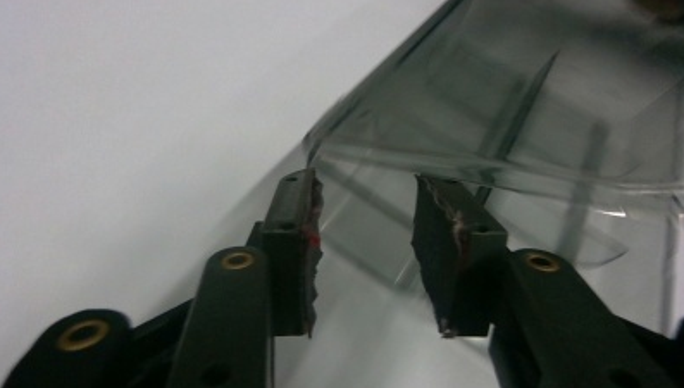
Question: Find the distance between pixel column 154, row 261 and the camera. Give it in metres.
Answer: 0.140 m

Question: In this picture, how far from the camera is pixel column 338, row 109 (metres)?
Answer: 0.200 m

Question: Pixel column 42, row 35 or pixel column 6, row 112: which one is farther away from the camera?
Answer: pixel column 42, row 35

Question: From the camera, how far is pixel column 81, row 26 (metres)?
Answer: 0.196 m

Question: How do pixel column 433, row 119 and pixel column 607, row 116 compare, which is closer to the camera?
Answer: pixel column 433, row 119

